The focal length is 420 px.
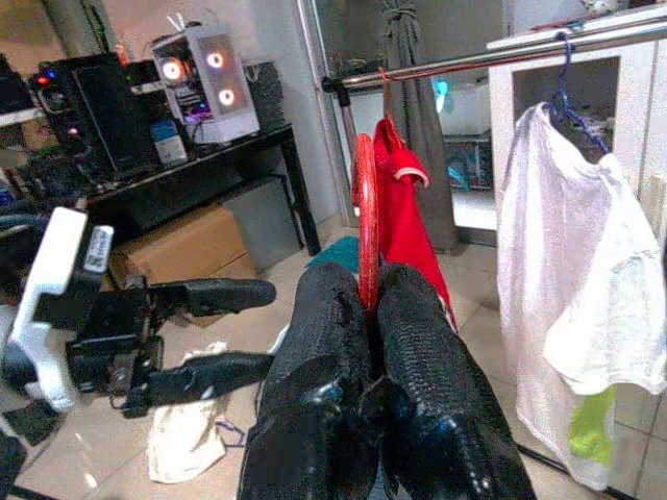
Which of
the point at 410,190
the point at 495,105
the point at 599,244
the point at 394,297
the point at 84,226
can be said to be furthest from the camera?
the point at 495,105

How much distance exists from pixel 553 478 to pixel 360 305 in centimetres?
102.7

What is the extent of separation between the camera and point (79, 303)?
19.2cm

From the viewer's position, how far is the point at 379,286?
8.3cm

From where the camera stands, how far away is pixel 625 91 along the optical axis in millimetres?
907

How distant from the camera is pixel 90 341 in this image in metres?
0.209

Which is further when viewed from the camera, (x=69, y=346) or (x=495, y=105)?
(x=495, y=105)

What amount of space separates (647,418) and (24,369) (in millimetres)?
1174

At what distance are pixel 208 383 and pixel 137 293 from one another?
7.0 cm

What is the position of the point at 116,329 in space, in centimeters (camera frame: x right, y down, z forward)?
(-11.3, 4.4, 21.8)

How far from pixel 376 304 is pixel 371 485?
1.20 inches

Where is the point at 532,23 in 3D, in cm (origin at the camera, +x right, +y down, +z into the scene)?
(59.7, -66.5, 123.4)

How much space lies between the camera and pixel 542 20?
47.67 inches

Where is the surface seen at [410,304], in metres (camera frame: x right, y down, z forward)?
(0.014, 0.011, 0.075)

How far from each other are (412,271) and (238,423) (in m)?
1.209

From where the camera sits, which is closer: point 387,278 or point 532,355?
point 387,278

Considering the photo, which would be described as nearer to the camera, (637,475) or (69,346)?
(69,346)

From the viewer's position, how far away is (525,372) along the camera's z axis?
0.806 m

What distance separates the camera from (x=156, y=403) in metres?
0.218

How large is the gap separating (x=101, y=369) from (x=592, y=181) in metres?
0.542

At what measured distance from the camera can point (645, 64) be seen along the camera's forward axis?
873 millimetres

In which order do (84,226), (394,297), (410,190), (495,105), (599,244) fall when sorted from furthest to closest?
(495,105) → (410,190) → (599,244) → (84,226) → (394,297)

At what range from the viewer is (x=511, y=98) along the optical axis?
3.448 feet
